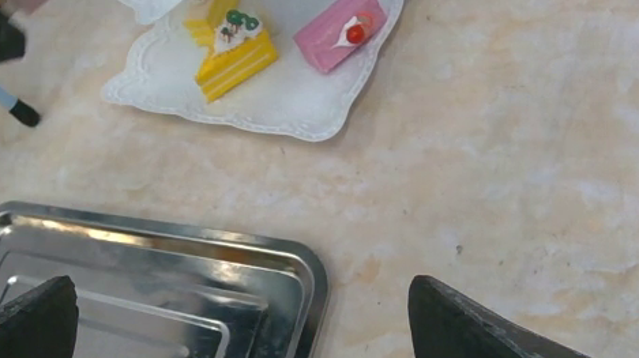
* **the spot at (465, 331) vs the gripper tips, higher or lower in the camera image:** lower
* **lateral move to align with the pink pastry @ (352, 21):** 7.6 centimetres right
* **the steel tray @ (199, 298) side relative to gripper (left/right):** left
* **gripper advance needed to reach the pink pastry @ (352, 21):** 31.5 centimetres
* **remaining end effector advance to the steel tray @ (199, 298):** 14.0 centimetres
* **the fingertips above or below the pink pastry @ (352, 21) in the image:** below
